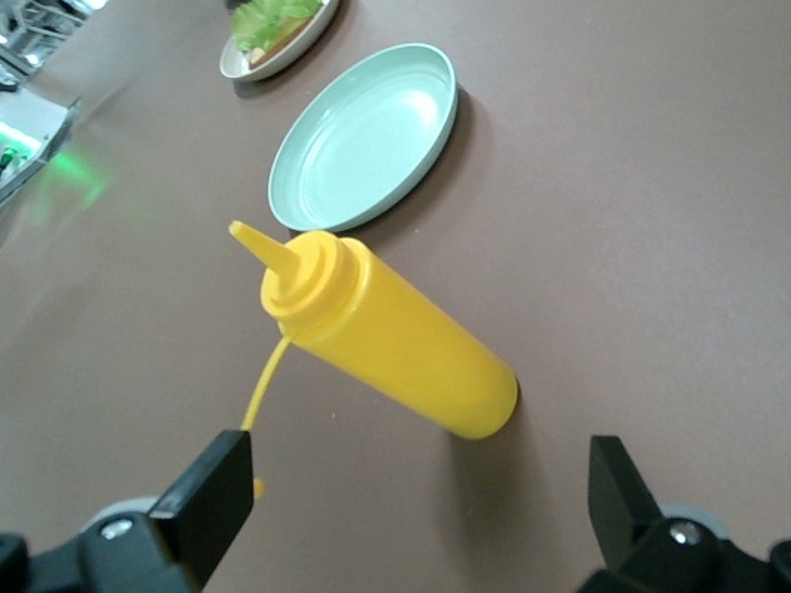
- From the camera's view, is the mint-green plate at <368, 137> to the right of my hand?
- No
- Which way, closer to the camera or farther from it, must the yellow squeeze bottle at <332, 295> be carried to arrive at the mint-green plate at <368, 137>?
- Farther
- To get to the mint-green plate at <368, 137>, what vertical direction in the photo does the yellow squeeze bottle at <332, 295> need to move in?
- Up
